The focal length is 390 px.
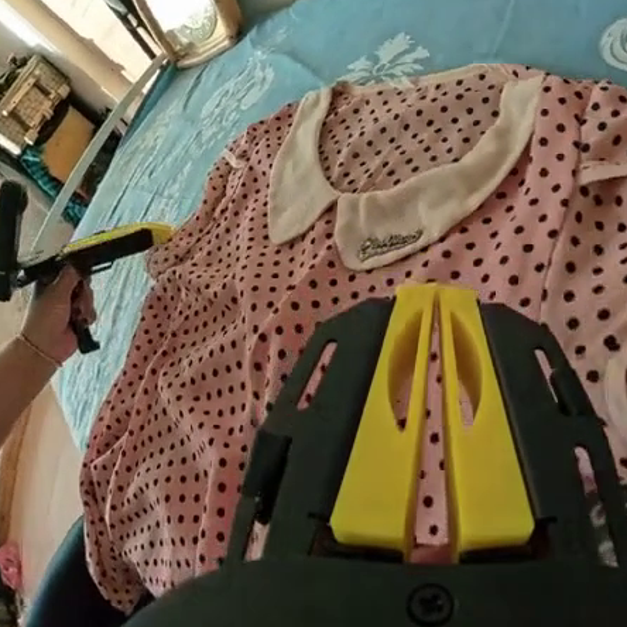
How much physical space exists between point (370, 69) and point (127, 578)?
73.7 centimetres

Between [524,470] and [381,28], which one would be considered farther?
[381,28]

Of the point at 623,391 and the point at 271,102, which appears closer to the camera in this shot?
the point at 623,391

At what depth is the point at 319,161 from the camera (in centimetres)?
44.0

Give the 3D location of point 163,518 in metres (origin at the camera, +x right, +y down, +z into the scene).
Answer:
(-0.159, 0.198, 0.361)

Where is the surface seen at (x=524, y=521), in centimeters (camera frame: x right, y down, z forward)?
(3.3, 3.6, 5.5)

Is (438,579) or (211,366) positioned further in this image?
(211,366)

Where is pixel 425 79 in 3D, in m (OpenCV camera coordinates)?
(0.110, -0.259, 0.379)

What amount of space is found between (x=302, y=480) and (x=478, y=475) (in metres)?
0.032

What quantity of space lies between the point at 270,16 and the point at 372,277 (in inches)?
37.04

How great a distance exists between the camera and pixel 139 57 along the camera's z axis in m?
1.656

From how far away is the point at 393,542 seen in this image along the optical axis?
0.059 m

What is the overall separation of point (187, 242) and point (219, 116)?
0.335 m

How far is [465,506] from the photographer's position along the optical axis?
0.197ft

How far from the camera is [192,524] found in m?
0.336

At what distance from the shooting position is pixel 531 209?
0.784 feet

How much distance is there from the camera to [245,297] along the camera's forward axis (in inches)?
16.19

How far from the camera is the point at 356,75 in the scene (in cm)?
48.3

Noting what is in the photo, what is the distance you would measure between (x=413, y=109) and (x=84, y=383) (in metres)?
0.698

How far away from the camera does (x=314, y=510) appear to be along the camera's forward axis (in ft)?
0.213

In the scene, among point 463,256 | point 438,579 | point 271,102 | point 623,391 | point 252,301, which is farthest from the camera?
point 271,102

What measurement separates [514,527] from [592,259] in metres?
0.214

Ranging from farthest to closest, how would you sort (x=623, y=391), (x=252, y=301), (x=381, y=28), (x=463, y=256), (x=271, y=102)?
(x=271, y=102) > (x=381, y=28) > (x=252, y=301) > (x=463, y=256) > (x=623, y=391)
